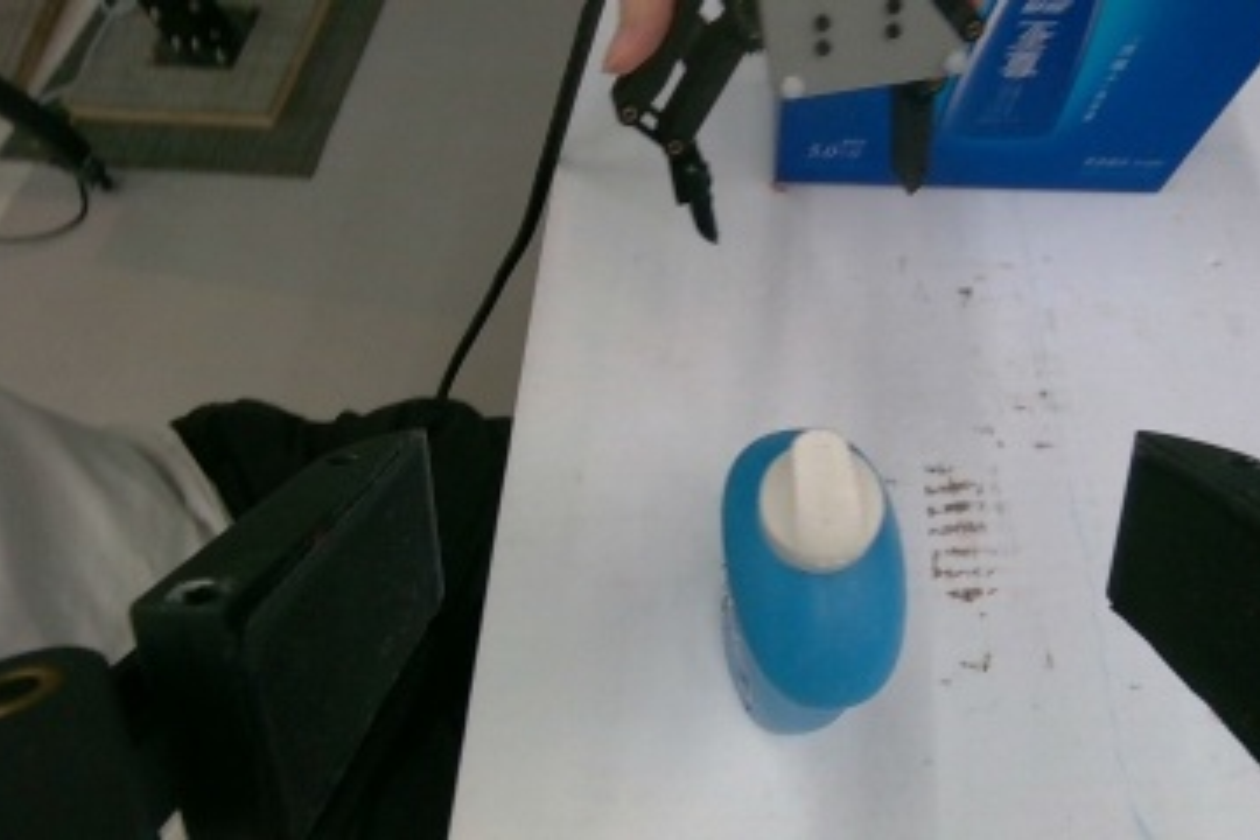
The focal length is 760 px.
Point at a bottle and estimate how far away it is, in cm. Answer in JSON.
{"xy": [813, 554], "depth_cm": 19.6}
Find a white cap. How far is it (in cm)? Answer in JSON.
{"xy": [820, 488], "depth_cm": 19.4}
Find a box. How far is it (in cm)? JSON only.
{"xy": [1093, 92], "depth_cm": 41.2}
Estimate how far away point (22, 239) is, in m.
1.31
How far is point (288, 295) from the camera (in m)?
1.26
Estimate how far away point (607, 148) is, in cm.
50.6
